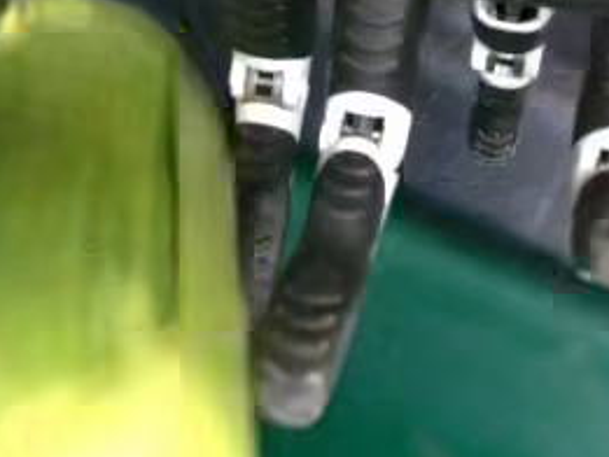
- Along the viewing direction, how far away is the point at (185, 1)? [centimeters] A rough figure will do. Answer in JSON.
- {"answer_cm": 25}
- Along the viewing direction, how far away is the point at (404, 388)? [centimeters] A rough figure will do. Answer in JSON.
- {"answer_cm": 16}
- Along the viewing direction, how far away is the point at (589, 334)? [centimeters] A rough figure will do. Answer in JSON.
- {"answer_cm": 21}
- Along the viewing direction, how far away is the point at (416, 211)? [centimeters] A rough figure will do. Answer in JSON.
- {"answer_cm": 24}
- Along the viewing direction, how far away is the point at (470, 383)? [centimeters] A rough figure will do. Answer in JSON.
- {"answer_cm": 17}
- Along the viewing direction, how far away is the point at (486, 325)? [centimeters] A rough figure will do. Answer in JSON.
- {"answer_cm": 20}
